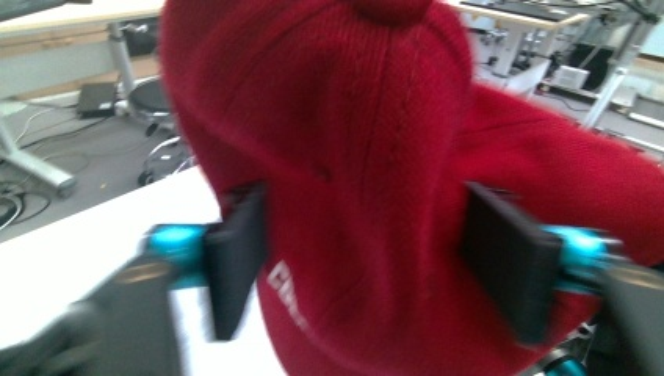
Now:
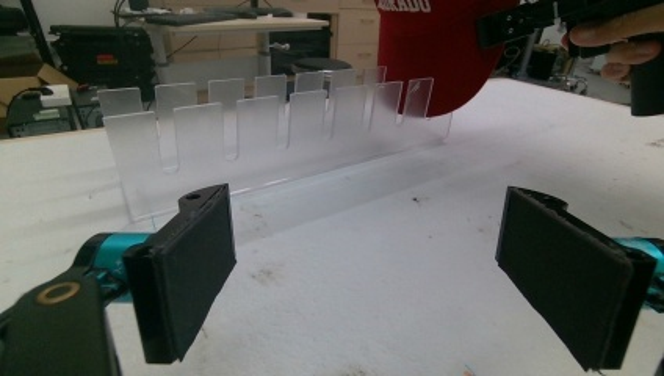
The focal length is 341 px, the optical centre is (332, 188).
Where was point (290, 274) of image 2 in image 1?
out of view
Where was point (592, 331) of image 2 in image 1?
on the gripper
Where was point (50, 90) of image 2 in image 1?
out of view
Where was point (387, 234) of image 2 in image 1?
out of view
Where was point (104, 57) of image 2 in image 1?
out of view
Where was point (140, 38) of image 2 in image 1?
out of view
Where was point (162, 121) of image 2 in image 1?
out of view
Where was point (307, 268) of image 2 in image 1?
out of view
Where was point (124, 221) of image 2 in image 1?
out of view
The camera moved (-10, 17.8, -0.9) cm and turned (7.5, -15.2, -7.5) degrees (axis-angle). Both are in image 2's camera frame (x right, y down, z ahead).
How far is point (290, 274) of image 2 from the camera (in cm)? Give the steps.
In image 1: out of view, so can't triangulate
Estimated depth ≈ 18.3 cm
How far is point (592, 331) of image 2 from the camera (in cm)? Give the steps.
In image 1: it moves with the camera, so can't triangulate
Estimated depth ≈ 6.6 cm
